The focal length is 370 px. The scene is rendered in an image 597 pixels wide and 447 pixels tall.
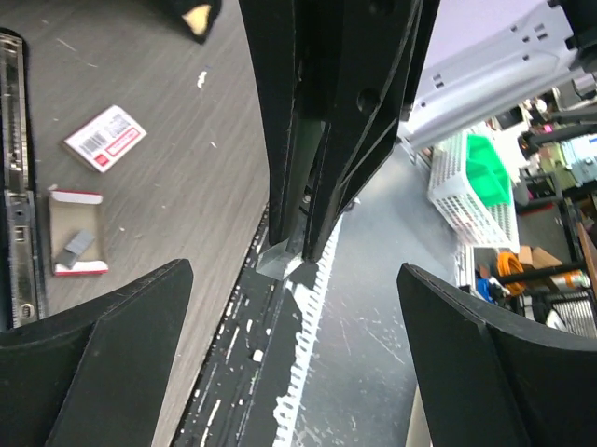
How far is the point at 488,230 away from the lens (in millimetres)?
812

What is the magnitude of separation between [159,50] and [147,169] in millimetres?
160

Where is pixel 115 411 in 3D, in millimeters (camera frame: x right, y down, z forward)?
(-45, 45, 88)

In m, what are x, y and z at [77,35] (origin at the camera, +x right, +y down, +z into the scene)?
(-0.221, -0.189, 0.362)

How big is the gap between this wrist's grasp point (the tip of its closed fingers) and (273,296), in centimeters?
29.4

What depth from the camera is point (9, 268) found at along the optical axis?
9.78 inches

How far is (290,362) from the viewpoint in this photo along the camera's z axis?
419 millimetres

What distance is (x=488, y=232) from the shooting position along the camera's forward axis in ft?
2.67

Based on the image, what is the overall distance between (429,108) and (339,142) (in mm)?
341

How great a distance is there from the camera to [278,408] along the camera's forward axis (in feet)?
1.28

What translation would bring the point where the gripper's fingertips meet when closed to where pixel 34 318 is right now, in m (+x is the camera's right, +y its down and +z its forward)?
(-0.179, 0.048, 0.098)

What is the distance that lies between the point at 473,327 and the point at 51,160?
34.8 centimetres

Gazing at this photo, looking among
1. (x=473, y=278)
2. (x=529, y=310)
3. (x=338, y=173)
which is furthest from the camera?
(x=529, y=310)

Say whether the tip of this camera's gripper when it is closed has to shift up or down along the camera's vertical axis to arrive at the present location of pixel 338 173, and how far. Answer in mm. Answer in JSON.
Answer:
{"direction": "up", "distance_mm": 38}

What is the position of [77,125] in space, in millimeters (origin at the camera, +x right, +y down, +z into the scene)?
(-205, -92, 335)

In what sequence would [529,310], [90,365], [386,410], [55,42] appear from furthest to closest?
[529,310]
[386,410]
[55,42]
[90,365]

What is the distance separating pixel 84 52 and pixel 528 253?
378.7 cm

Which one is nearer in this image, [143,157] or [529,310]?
[143,157]

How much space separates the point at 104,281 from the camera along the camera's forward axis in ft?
1.02

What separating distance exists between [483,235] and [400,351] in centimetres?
40.9

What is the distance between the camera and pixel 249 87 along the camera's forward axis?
523 mm

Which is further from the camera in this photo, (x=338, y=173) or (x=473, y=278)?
(x=473, y=278)

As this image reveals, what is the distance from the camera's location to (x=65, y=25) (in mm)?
356

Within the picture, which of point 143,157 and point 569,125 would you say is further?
point 569,125

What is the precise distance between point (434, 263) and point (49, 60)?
27.50 inches

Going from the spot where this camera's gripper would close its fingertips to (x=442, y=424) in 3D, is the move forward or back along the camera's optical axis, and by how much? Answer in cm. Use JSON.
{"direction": "back", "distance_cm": 4.6}

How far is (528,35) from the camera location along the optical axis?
37.9cm
